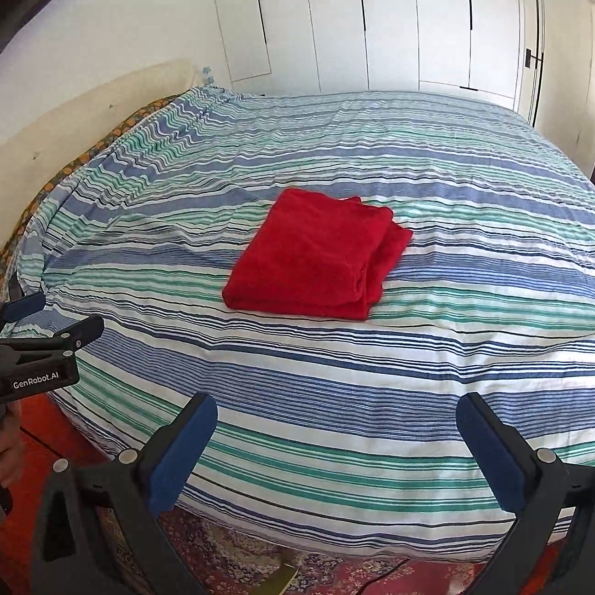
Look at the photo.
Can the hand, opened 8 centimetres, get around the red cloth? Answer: No
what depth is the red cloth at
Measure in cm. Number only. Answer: 33.5
